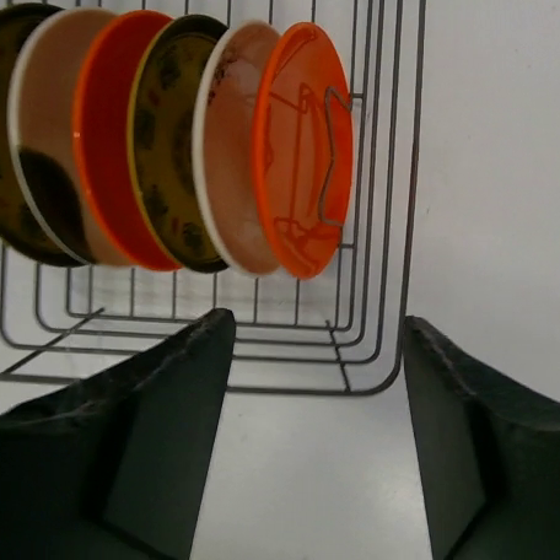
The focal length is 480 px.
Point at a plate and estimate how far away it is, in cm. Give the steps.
Location: (241, 53)
Edge pixels: (235, 269), (236, 28)
Apparent size = sqrt((236 - 235)**2 + (269 - 28)**2) = 241 px
Actual size ~ 12.3 cm
Depth = focal length * actual size / apparent size = 480 * 12.3 / 241 = 24.5 cm
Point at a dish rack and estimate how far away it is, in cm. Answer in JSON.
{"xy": [317, 338], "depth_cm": 37.8}
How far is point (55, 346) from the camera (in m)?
0.370
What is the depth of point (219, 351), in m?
0.136
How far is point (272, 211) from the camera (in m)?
0.247
